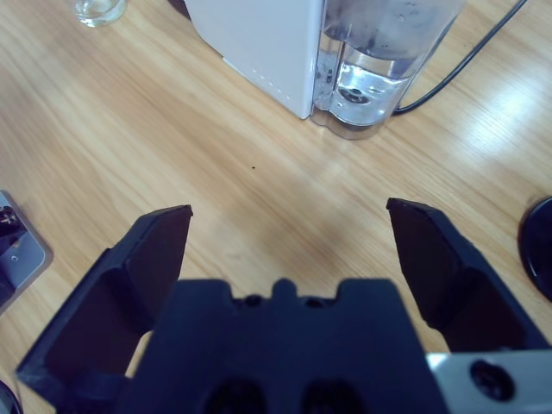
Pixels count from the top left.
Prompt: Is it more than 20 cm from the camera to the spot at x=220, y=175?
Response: Yes

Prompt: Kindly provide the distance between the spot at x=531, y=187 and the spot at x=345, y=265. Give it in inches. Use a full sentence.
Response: The spot at x=531, y=187 and the spot at x=345, y=265 sit about 8.0 in from each other.

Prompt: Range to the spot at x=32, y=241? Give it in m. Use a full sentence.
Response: Seen from the camera, the spot at x=32, y=241 lies at a depth of 0.240 m.

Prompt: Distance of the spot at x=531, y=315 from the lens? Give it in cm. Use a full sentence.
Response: Relative to the camera, the spot at x=531, y=315 sits at a depth of 22.0 cm.

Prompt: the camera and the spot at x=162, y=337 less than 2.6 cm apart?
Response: No

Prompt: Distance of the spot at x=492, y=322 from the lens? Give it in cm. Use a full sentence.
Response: Seen from the camera, the spot at x=492, y=322 lies at a depth of 6.5 cm.

